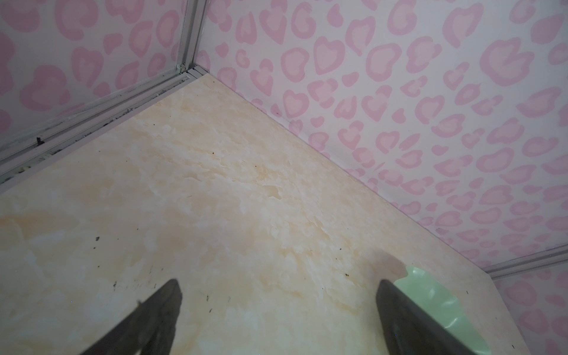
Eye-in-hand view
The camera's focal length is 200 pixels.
Q: Tell me the distance between the camera and pixel (466, 210).
A: Approximately 614mm.
Q: Relative to the camera, is pixel (300, 136) nearer than pixel (337, 25)?
A: No.
Q: what is distance of pixel (263, 303) to the camera
A: I'd say 267mm.
Q: depth from camera for pixel (374, 166)
A: Approximately 600mm.
Q: Between pixel (488, 108) and pixel (185, 172), which is nearer the lens?
A: Should be pixel (185, 172).
Q: How far is pixel (488, 108) away from pixel (263, 303)?
A: About 610mm.
